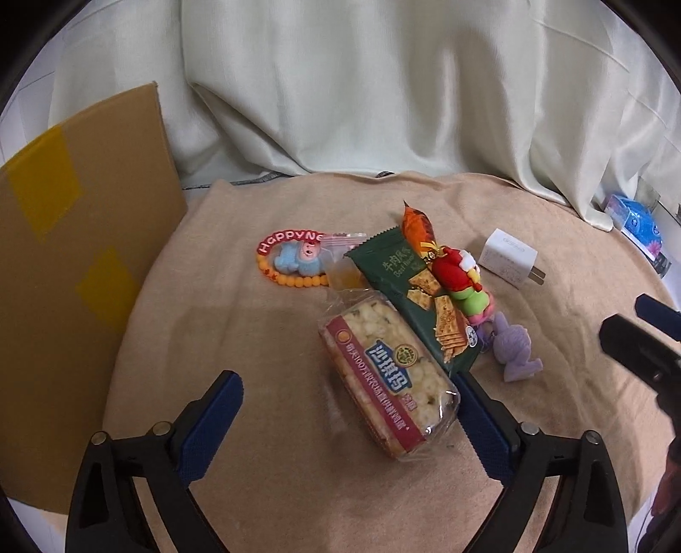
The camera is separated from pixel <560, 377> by 14.9 centimetres.
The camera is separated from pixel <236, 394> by 10.5 centimetres.
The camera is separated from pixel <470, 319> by 15.3 centimetres.
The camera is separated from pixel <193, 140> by 23.9 centimetres.
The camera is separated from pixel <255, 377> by 15.9 centimetres.
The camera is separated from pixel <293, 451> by 13.0 centimetres.
